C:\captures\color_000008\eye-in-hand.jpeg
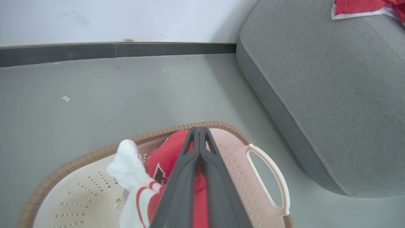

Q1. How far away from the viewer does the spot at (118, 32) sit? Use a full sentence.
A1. The z-distance from the camera to the spot at (118, 32) is 36.6 cm.

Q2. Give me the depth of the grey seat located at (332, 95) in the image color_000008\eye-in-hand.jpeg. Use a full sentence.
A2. In camera coordinates, the grey seat located at (332, 95) in the image color_000008\eye-in-hand.jpeg has a depth of 31.3 cm.

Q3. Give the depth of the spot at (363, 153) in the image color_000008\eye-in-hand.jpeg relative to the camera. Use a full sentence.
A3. The z-distance from the camera to the spot at (363, 153) in the image color_000008\eye-in-hand.jpeg is 28.8 cm.

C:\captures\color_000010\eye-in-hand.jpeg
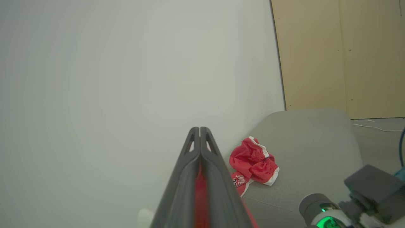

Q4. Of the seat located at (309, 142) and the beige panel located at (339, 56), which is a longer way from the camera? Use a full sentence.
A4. Comparing how far the seat located at (309, 142) and the beige panel located at (339, 56) are from the camera, the farther is the beige panel.

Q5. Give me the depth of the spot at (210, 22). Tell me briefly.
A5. The depth of the spot at (210, 22) is 79.3 cm.

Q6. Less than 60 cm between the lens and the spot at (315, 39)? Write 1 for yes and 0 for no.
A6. 0

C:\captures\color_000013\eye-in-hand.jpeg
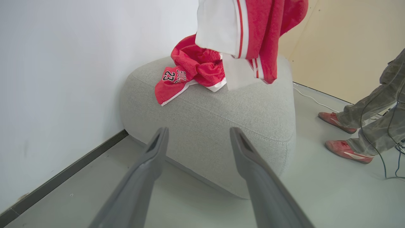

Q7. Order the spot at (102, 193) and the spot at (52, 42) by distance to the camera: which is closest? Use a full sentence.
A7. Between the spot at (102, 193) and the spot at (52, 42), the one more in the foreground is the spot at (52, 42).

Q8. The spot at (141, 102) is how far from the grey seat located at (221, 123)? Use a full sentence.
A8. The distance separating the grey seat located at (221, 123) and the spot at (141, 102) is roughly 24.3 cm.

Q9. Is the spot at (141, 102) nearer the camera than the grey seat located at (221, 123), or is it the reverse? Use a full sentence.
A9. From the camera's viewpoint, the closer of the spot at (141, 102) and the grey seat located at (221, 123) is the grey seat located at (221, 123).

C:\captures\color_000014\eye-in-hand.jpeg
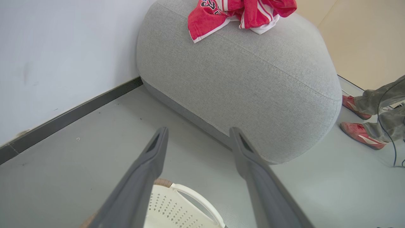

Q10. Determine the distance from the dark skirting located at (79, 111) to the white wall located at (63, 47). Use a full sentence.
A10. The distance separating the dark skirting located at (79, 111) and the white wall located at (63, 47) is roughly 19.0 cm.

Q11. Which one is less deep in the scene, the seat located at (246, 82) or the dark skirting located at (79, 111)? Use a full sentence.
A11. Of the seat located at (246, 82) and the dark skirting located at (79, 111), the camera is closer to the seat.

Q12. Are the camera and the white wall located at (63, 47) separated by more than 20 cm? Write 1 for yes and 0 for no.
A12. 1

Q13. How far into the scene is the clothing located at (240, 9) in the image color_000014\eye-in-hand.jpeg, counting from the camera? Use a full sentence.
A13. The camera depth at the clothing located at (240, 9) in the image color_000014\eye-in-hand.jpeg is 32.9 cm.

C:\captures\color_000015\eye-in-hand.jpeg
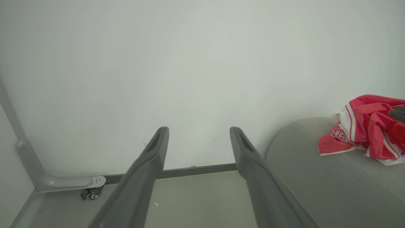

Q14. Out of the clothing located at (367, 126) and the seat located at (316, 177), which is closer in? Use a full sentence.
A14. Looking at the clothing located at (367, 126) and the seat located at (316, 177), the camera sits closer to the clothing.

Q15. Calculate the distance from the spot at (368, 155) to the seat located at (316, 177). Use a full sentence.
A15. The spot at (368, 155) and the seat located at (316, 177) sit about 15.0 cm from each other.

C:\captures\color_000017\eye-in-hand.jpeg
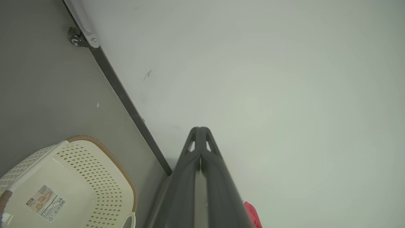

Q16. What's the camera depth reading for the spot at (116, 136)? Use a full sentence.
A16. Along the camera's viewing axis, the spot at (116, 136) is 60.4 cm out.

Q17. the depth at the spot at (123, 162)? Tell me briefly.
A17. The spot at (123, 162) sits 62.2 cm from the camera.

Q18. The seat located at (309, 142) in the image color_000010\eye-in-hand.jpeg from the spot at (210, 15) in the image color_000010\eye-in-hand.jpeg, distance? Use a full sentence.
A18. A string stretched from the seat located at (309, 142) in the image color_000010\eye-in-hand.jpeg to the spot at (210, 15) in the image color_000010\eye-in-hand.jpeg would measure 78.9 cm.

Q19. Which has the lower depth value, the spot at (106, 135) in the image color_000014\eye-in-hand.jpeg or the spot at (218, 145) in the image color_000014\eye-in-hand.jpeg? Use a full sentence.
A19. In the comparison between the spot at (106, 135) in the image color_000014\eye-in-hand.jpeg and the spot at (218, 145) in the image color_000014\eye-in-hand.jpeg, the closer to the camera is the spot at (106, 135) in the image color_000014\eye-in-hand.jpeg.

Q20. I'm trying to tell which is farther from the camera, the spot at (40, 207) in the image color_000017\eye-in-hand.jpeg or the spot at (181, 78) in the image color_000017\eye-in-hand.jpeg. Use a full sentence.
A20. Comparing the spot at (181, 78) in the image color_000017\eye-in-hand.jpeg and the spot at (40, 207) in the image color_000017\eye-in-hand.jpeg, the more distant object is the spot at (181, 78) in the image color_000017\eye-in-hand.jpeg.

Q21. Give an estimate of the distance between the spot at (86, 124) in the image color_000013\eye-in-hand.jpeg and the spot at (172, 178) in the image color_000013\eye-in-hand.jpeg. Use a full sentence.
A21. A straight line from the spot at (86, 124) in the image color_000013\eye-in-hand.jpeg to the spot at (172, 178) in the image color_000013\eye-in-hand.jpeg would be 34.2 cm long.

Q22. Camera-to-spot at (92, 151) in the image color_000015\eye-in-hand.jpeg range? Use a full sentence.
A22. From where the picture was taken, the spot at (92, 151) in the image color_000015\eye-in-hand.jpeg is about 49.0 cm away.

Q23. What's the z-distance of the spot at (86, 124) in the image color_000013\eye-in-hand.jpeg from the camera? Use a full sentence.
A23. The z-distance from the camera to the spot at (86, 124) in the image color_000013\eye-in-hand.jpeg is 47.9 cm.

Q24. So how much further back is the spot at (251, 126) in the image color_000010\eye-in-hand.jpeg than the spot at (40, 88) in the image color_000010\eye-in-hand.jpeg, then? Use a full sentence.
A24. The extra depth of the spot at (251, 126) in the image color_000010\eye-in-hand.jpeg over the spot at (40, 88) in the image color_000010\eye-in-hand.jpeg is 80.1 cm.

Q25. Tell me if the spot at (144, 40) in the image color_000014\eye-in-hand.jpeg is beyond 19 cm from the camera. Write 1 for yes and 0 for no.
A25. 1

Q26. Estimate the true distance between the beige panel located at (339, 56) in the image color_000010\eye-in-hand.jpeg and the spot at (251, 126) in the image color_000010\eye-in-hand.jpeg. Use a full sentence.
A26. The vector from the beige panel located at (339, 56) in the image color_000010\eye-in-hand.jpeg to the spot at (251, 126) in the image color_000010\eye-in-hand.jpeg has a length of 126.0 cm.

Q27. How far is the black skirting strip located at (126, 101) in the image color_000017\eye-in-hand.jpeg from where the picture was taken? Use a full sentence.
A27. Seen from the camera, the black skirting strip located at (126, 101) in the image color_000017\eye-in-hand.jpeg lies at a depth of 65.7 cm.

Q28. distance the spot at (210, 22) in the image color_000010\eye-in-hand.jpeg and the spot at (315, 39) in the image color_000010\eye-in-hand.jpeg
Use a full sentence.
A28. The spot at (210, 22) in the image color_000010\eye-in-hand.jpeg and the spot at (315, 39) in the image color_000010\eye-in-hand.jpeg are 133.7 cm apart.

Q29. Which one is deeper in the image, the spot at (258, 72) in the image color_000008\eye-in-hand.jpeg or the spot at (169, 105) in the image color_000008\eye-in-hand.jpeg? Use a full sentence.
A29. In terms of distance to the camera, between the spot at (169, 105) in the image color_000008\eye-in-hand.jpeg and the spot at (258, 72) in the image color_000008\eye-in-hand.jpeg the larger belongs to the spot at (258, 72) in the image color_000008\eye-in-hand.jpeg.

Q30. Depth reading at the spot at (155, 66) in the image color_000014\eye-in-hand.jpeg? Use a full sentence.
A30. Looking through the camera, the spot at (155, 66) in the image color_000014\eye-in-hand.jpeg is about 43.3 cm away.

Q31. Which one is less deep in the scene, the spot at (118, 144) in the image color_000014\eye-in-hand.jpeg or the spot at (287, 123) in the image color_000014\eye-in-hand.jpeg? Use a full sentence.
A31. The spot at (118, 144) in the image color_000014\eye-in-hand.jpeg and the spot at (287, 123) in the image color_000014\eye-in-hand.jpeg differ in depth, and the closer of them is the spot at (287, 123) in the image color_000014\eye-in-hand.jpeg.

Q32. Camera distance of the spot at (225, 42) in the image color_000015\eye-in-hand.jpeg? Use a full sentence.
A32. Measured from the camera, the spot at (225, 42) in the image color_000015\eye-in-hand.jpeg is 42.8 cm away.

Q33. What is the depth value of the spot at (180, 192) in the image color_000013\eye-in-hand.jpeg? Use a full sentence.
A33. Relative to the camera, the spot at (180, 192) in the image color_000013\eye-in-hand.jpeg sits at a depth of 53.2 cm.

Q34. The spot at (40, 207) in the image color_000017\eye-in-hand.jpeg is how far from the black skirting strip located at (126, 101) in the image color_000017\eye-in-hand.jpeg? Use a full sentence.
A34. The distance separating the black skirting strip located at (126, 101) in the image color_000017\eye-in-hand.jpeg and the spot at (40, 207) in the image color_000017\eye-in-hand.jpeg is roughly 42.4 cm.

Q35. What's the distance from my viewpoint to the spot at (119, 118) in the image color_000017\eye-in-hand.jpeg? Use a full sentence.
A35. Looking through the camera, the spot at (119, 118) in the image color_000017\eye-in-hand.jpeg is about 63.6 cm away.

